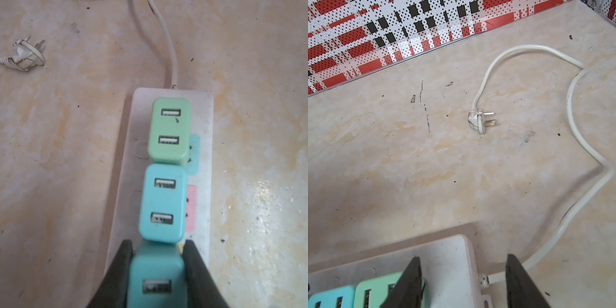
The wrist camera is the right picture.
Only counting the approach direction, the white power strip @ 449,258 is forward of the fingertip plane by 6 cm.
